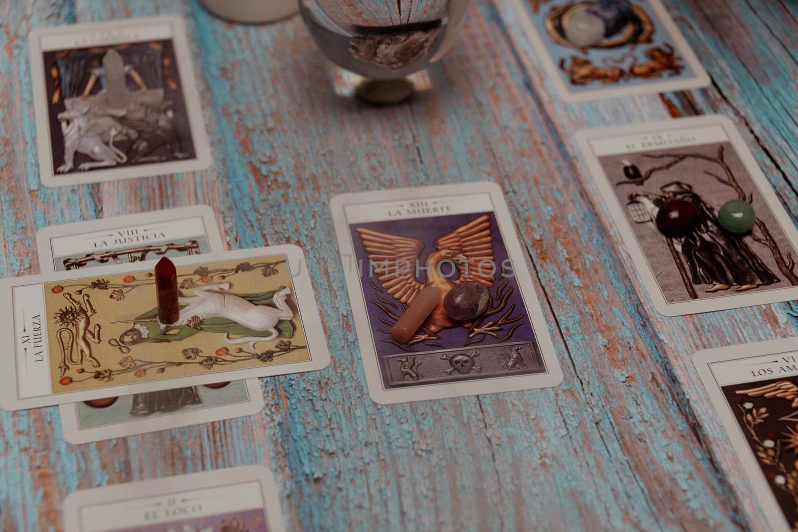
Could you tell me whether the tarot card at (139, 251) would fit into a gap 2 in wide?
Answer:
Nope.
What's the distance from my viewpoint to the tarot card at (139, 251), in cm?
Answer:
46.5 cm.
